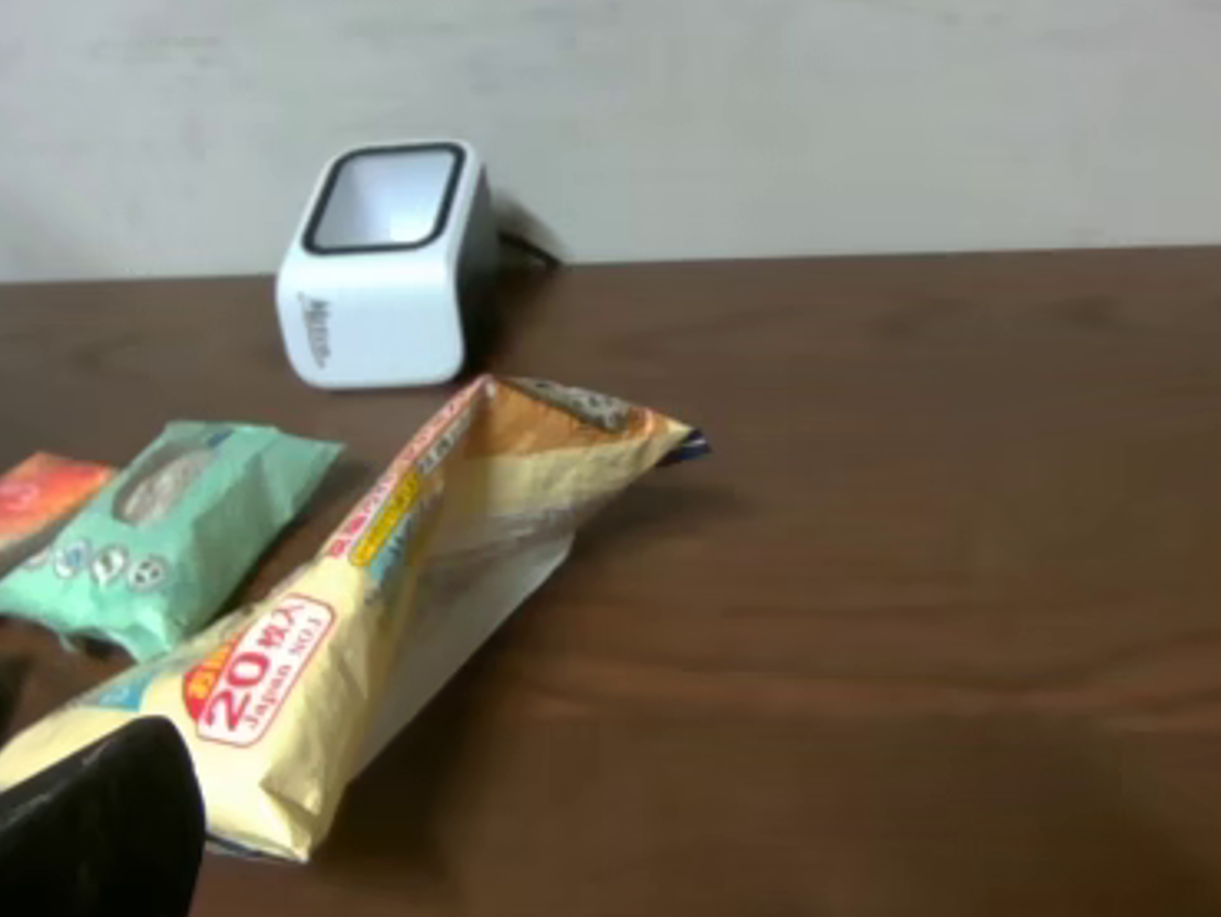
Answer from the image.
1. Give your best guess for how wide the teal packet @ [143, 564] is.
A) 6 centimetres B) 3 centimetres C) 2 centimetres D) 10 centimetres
A) 6 centimetres
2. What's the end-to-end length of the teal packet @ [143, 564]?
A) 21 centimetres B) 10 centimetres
B) 10 centimetres
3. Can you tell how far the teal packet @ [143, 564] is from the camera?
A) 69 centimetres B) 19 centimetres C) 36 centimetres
C) 36 centimetres
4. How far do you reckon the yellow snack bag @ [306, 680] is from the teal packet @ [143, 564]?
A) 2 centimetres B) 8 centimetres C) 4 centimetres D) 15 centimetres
D) 15 centimetres
